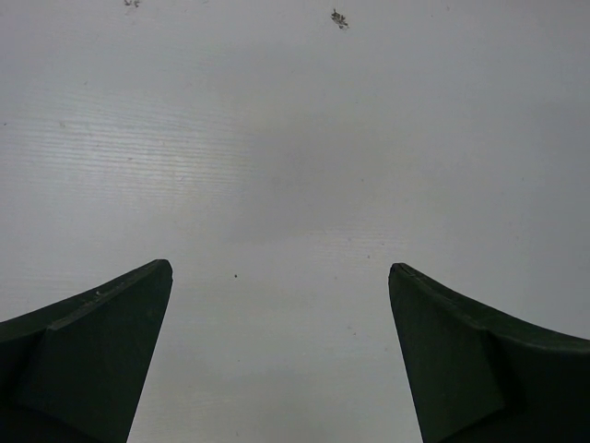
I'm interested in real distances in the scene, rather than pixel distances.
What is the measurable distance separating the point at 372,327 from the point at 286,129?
0.667 feet

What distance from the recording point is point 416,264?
0.36m

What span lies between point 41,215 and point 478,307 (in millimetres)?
309

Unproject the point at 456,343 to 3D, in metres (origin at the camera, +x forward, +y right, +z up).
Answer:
(0.090, 0.042, -0.029)

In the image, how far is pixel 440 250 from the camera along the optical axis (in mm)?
367

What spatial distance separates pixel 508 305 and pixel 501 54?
0.29 m

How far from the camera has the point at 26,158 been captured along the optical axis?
28.2cm

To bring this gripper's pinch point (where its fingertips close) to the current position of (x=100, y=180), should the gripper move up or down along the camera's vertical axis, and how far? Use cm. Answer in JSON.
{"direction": "up", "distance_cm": 5.5}

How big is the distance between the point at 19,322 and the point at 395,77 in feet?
1.27

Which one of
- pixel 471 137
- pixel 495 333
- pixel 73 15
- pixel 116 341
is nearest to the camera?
pixel 495 333

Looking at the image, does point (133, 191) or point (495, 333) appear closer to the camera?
point (495, 333)

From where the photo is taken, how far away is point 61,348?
0.08 meters

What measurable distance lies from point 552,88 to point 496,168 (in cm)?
14.3

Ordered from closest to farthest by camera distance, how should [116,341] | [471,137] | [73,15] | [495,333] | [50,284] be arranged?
1. [495,333]
2. [116,341]
3. [50,284]
4. [73,15]
5. [471,137]

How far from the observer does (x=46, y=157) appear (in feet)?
0.94

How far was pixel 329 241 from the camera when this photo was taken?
338 millimetres

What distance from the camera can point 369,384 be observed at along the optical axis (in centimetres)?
33.1

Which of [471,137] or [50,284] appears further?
[471,137]

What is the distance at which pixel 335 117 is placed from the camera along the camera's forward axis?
1.164 feet

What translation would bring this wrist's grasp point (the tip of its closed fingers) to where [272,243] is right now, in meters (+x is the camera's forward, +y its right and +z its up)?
(0.175, -0.011, 0.003)

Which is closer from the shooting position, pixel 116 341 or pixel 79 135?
pixel 116 341

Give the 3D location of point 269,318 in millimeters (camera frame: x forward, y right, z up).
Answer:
(316, -19, -80)

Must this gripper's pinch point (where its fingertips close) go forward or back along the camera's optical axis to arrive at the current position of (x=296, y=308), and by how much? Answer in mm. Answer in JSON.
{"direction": "forward", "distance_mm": 173}

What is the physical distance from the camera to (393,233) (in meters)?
0.36

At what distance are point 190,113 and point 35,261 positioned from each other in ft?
0.57

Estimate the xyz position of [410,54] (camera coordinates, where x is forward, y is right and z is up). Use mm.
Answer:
(387, 129, 186)

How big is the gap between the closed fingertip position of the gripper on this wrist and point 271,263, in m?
0.17
